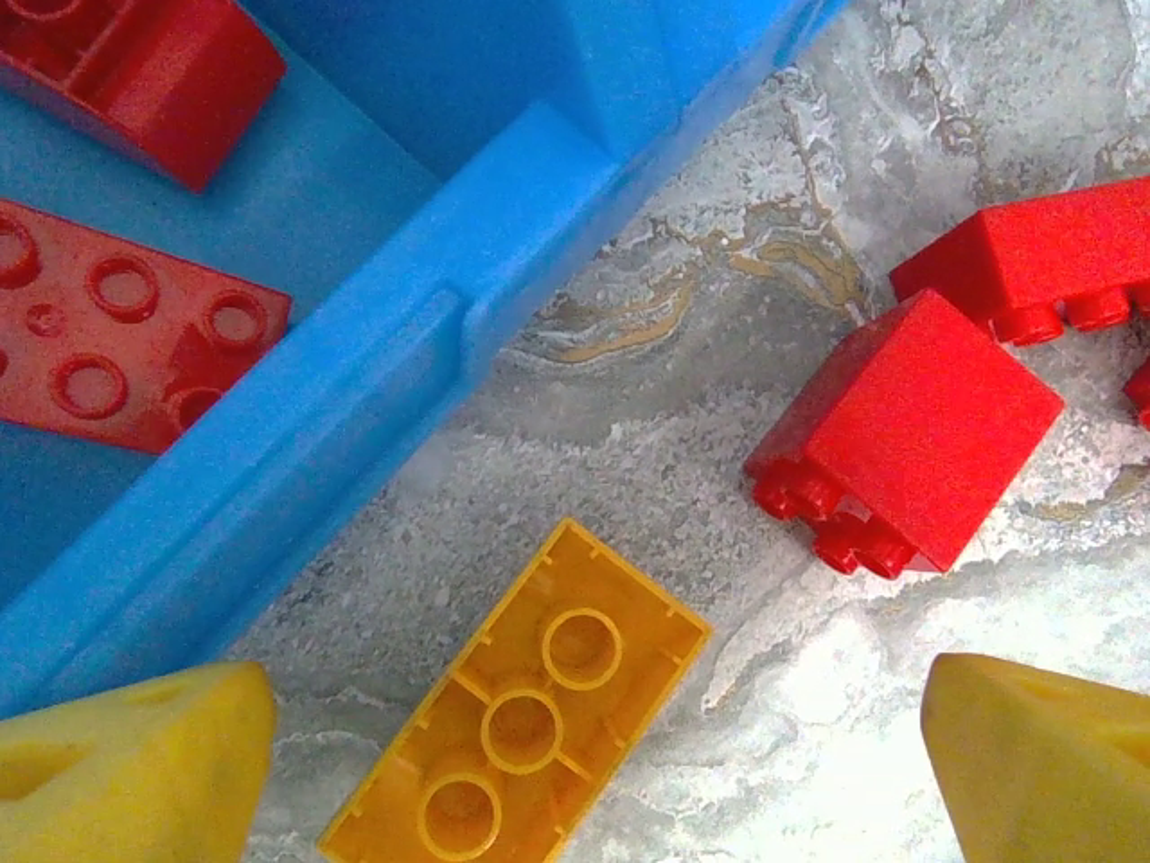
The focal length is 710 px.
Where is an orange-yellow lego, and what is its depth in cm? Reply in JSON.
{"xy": [505, 756], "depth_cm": 11.2}
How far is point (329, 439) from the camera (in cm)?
8.7
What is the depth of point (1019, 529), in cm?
15.0
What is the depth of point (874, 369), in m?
0.118
